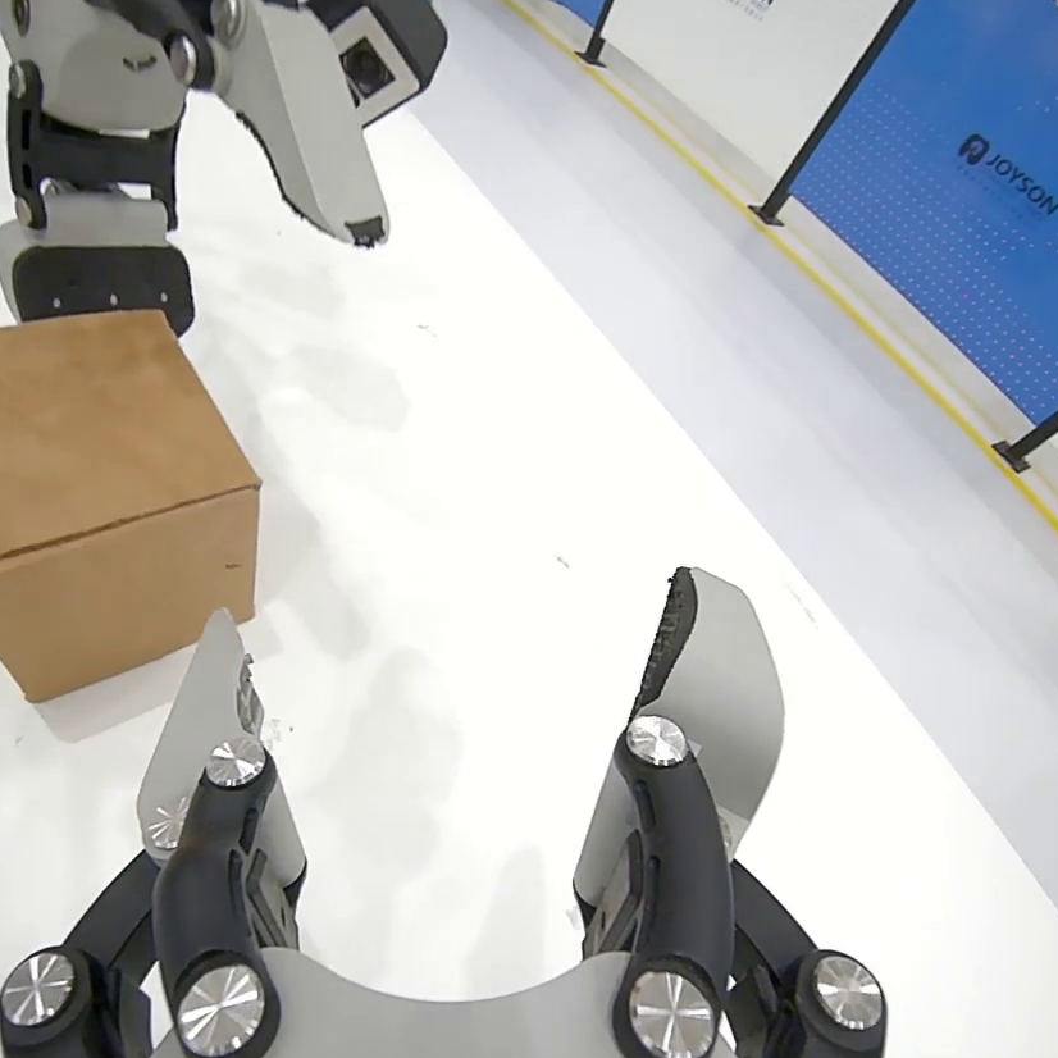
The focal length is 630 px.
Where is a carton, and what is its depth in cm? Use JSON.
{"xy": [77, 475], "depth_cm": 16.3}
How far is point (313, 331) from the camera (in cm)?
34.7
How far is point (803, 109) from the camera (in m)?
2.16
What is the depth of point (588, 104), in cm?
254.3
